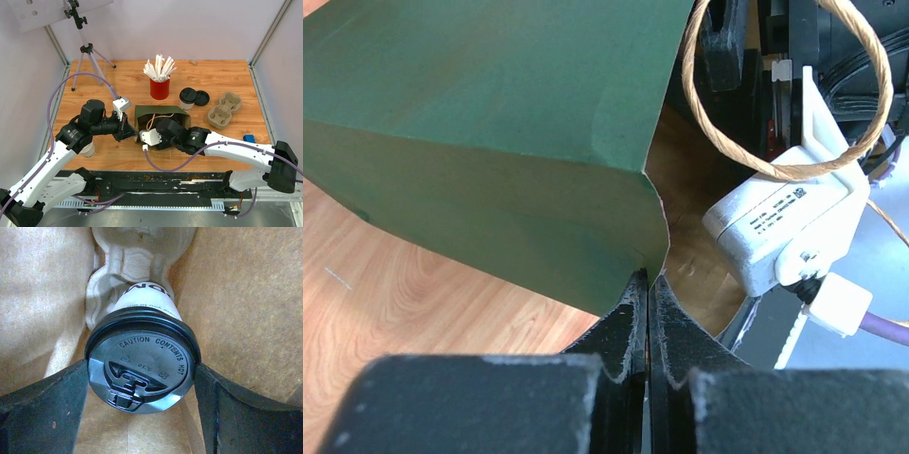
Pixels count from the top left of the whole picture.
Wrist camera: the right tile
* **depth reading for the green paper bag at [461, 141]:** 12.9 centimetres.
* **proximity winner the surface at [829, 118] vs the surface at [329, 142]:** The surface at [829, 118].
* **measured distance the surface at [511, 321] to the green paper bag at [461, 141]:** 24.0 centimetres.
